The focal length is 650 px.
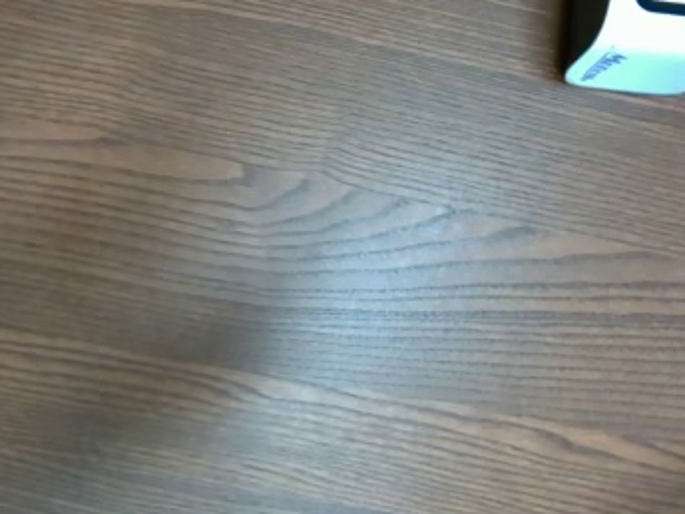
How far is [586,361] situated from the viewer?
16.58 inches

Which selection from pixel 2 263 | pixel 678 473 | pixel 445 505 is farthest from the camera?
pixel 678 473

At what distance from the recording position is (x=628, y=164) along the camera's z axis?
0.431 m

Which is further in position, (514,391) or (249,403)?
(514,391)

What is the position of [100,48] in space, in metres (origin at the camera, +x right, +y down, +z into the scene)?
(-0.143, -0.123, 0.378)

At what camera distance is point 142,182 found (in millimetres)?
378

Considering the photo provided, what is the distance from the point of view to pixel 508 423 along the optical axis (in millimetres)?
411

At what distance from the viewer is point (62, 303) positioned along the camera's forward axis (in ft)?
1.205

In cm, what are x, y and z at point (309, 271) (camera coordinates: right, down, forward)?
(-2.1, 0.9, 39.3)

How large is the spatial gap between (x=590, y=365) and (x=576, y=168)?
126 mm

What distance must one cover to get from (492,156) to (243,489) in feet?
0.840

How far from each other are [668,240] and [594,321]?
0.073m

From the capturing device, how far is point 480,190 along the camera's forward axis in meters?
0.414

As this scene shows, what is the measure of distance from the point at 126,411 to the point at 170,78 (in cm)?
19.9

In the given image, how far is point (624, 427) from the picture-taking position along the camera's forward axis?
42.4 cm

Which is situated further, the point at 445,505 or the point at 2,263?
the point at 445,505

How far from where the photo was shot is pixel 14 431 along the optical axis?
1.179ft

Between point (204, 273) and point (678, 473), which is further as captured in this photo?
point (678, 473)

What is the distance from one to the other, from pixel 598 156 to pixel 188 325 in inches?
10.98

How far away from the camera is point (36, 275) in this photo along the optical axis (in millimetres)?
365

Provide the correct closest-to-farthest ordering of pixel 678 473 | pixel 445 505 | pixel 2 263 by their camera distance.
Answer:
pixel 2 263, pixel 445 505, pixel 678 473

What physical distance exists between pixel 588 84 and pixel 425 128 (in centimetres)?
10.7

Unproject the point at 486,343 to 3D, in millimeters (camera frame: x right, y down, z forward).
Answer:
(89, 55, 410)
